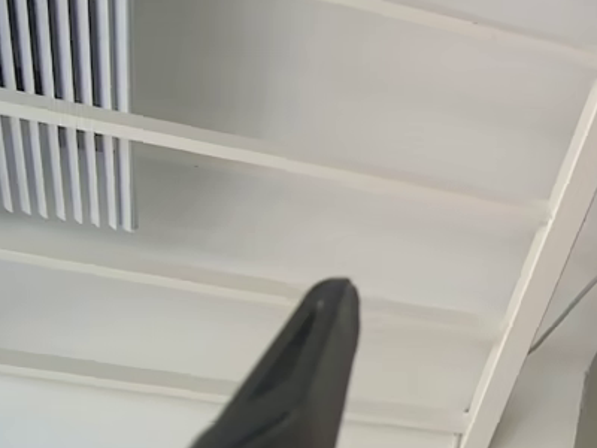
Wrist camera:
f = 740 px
Which one is more distant from the lens: the point at (72, 265) or the point at (287, 245)?
The point at (287, 245)
how far away is the point at (351, 26) from the camera in this shot
Roughly 97.2 centimeters
As seen in the photo, which lies farther from the camera: the point at (449, 372) or the point at (82, 108)?
The point at (449, 372)
